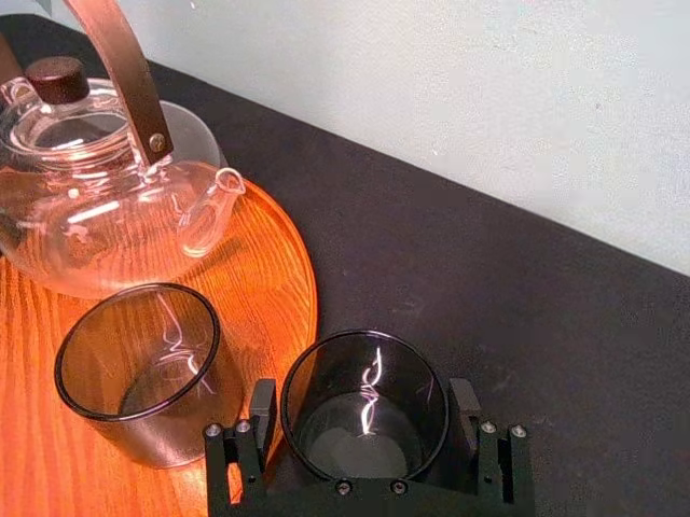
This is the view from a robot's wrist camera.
Query: Is the separation between the surface at (589, 500) and the camera under 300 mm? True or false?
Result: true
Query: Please report the distance between the lens and the surface at (273, 315).
Result: 259 mm
Query: Where along the depth axis is the black worktop at pixel (518, 311), counting from the camera?
Result: 263 mm
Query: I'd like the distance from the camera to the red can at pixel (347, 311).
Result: This photo doesn't show any red can.
Query: So how far away from us is the tray at pixel (268, 269) in this picture?
Result: 285 mm
